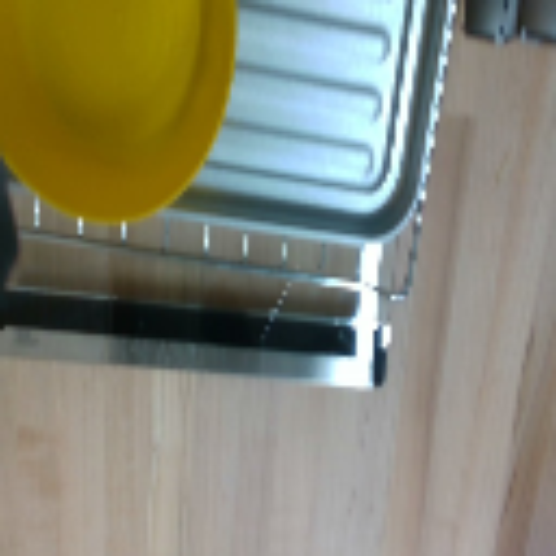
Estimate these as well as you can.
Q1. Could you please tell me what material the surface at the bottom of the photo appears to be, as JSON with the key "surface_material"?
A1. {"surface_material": "wood"}

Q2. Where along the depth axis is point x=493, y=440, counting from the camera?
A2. It's roughly 449 mm from the lens.

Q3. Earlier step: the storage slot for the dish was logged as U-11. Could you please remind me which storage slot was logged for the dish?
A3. Slot U-11

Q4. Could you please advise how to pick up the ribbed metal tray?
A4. Grip its rim, keeping it level.

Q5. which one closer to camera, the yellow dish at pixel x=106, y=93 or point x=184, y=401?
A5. I'd say the yellow dish at pixel x=106, y=93.

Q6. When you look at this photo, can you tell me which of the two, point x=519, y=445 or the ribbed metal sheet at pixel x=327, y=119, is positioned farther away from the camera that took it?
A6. It's point x=519, y=445.

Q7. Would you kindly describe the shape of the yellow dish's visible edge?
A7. Its visible edge is smoothly curved.

